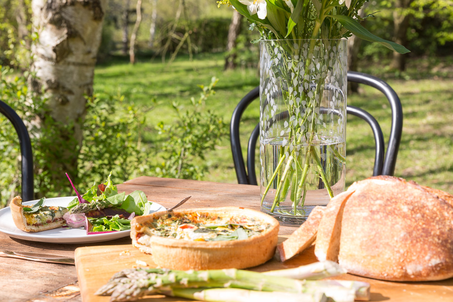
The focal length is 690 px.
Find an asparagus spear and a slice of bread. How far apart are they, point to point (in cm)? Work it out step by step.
Asparagus spear: pixel (310, 271), depth: about 85.1 cm
Slice of bread: pixel (330, 228), depth: about 91.1 cm
Difference in the image plane: about 5.7 cm
Depth difference = 91.1 - 85.1 = 6.0 cm
Total distance = sqrt(difference in the image plane^2 + depth difference^2) = sqrt(5.7^2 + 6.0^2) = 8.3 cm
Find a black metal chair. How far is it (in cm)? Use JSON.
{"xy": [380, 154], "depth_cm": 156.7}
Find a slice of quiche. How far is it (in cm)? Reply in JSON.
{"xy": [36, 215], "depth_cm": 105.2}
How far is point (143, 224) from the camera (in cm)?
98.2
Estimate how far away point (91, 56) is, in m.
2.172
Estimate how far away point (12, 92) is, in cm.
217.0
